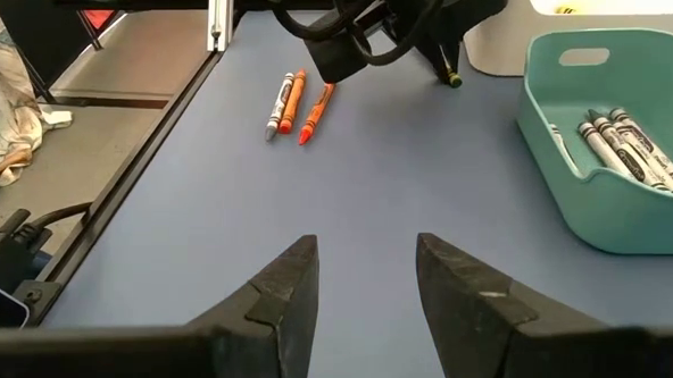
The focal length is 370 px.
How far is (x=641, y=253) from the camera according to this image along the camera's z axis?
8.14 inches

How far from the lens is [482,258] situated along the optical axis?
210 mm

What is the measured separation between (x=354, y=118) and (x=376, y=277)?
0.480 ft

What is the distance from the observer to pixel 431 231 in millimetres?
225

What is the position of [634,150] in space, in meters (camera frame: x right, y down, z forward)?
(0.198, -0.026, 0.246)

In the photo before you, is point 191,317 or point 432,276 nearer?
point 432,276

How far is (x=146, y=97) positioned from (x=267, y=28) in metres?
1.701

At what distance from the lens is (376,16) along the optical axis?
261mm

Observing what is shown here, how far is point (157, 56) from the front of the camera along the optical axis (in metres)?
2.141

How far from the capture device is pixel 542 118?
229 millimetres

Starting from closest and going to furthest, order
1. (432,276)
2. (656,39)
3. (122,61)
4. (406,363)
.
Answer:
(432,276), (406,363), (656,39), (122,61)

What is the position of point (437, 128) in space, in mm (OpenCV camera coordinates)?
(78, -47, 290)

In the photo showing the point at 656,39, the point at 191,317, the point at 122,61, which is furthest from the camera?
the point at 122,61

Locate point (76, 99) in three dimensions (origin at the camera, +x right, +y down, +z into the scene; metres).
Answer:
(-1.342, -0.464, 1.876)

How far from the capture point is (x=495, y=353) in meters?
0.064

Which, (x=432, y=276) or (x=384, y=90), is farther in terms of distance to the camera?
(x=384, y=90)

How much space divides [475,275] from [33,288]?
0.771 ft

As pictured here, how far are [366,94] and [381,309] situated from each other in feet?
0.650

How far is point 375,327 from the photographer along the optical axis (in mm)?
186

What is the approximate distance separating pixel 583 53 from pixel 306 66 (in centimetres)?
23.1

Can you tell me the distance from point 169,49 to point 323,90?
2.238 meters

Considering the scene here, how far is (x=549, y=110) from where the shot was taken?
28.7 centimetres

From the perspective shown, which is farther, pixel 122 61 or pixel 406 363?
pixel 122 61
